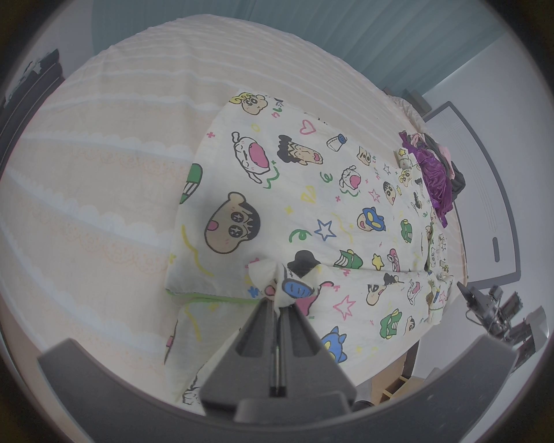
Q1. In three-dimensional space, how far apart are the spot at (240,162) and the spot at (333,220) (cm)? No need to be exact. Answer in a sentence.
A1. The direct distance between the spot at (240,162) and the spot at (333,220) works out to 11 centimeters.

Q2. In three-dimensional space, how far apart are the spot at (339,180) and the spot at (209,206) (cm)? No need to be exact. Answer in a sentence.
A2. The direct distance between the spot at (339,180) and the spot at (209,206) works out to 16 centimeters.

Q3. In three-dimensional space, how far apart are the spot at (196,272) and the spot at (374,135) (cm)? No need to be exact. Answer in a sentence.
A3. The direct distance between the spot at (196,272) and the spot at (374,135) works out to 45 centimeters.

